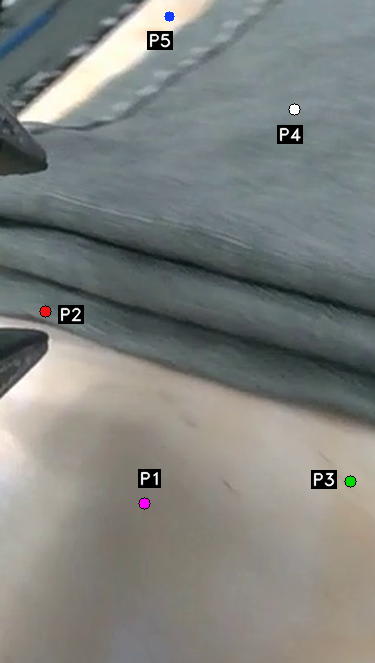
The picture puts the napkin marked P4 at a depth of 0.223 m.
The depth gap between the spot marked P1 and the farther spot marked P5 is 0.212 m.
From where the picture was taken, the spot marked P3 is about 0.124 m away.
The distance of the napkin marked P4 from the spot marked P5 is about 0.155 m.
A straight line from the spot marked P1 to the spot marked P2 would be 0.066 m long.
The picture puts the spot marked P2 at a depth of 0.183 m.
